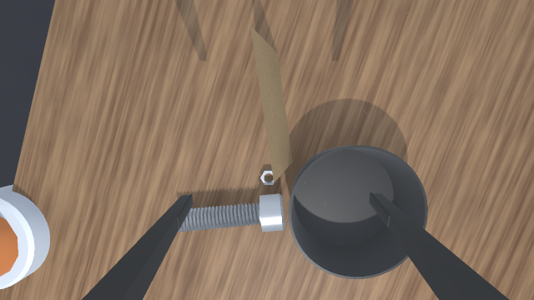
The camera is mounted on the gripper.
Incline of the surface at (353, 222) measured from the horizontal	0°
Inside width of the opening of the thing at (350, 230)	9.9 cm
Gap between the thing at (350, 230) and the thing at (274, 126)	1.0 cm
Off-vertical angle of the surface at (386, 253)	6°
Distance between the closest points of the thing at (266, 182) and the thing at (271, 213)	0.8 cm
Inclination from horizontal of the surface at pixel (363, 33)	0°
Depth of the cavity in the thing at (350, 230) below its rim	4.2 cm
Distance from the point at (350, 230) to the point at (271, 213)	8.0 cm
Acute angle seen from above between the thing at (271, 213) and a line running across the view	6°
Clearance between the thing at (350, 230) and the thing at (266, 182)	1.5 cm
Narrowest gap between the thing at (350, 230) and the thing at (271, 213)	0.5 cm
